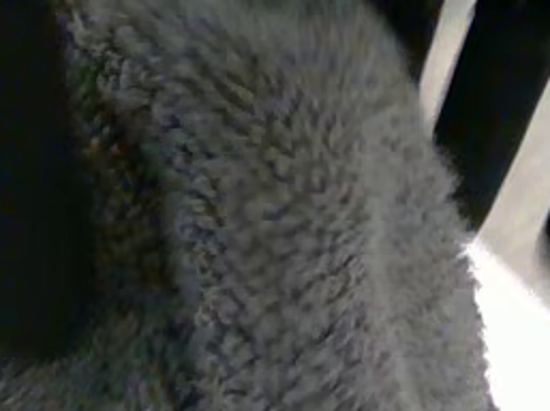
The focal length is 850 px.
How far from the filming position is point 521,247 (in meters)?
0.803

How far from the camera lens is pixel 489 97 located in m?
0.144

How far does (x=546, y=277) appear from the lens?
0.775 meters

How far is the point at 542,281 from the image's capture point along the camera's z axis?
30.62 inches
